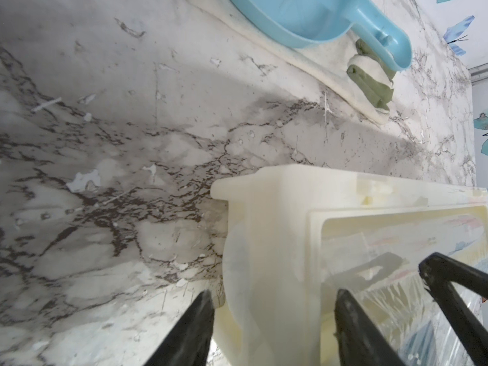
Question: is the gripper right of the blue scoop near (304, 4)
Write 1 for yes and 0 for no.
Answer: 0

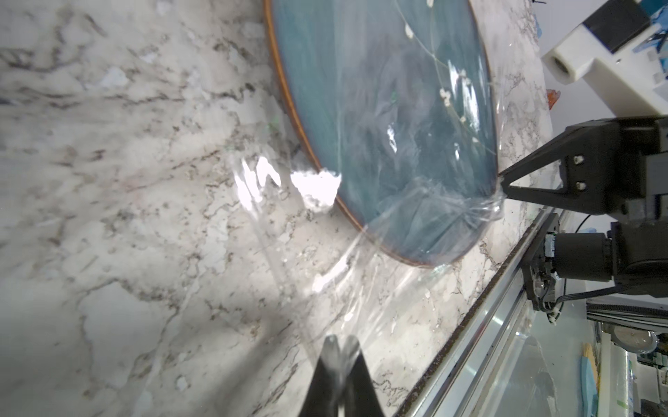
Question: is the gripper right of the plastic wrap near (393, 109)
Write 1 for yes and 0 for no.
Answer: 0

